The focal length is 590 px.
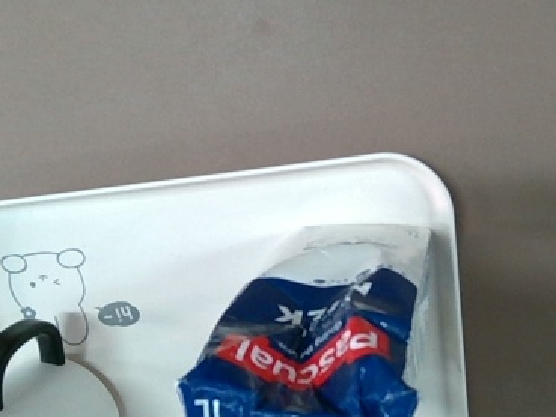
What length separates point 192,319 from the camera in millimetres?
347

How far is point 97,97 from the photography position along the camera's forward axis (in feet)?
1.110

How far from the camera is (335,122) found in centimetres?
30.9

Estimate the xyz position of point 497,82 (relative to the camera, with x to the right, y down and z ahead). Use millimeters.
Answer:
(108, -62, 287)

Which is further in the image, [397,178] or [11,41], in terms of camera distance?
[11,41]

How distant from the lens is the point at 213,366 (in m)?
0.150

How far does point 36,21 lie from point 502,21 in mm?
250

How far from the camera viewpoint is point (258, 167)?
0.323 meters

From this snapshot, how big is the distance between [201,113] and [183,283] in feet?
0.324

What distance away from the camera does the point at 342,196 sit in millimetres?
311

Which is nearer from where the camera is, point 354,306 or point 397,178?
point 354,306

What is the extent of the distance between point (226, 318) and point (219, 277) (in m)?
0.150

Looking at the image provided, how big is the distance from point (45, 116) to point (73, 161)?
0.030 metres

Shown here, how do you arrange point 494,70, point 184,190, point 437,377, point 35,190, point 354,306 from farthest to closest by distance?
point 35,190 > point 184,190 > point 437,377 > point 494,70 > point 354,306

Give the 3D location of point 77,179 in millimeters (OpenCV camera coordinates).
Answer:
(-118, -16, 350)

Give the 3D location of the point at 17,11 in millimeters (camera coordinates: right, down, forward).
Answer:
(-147, -111, 341)

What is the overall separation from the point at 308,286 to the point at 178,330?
16.8cm

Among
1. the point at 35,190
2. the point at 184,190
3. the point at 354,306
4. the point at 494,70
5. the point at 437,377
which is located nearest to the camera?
the point at 354,306

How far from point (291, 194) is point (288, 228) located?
0.061 ft

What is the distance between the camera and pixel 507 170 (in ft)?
0.960

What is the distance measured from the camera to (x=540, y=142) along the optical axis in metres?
0.287

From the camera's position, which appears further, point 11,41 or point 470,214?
point 11,41

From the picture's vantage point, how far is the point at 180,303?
1.137 ft
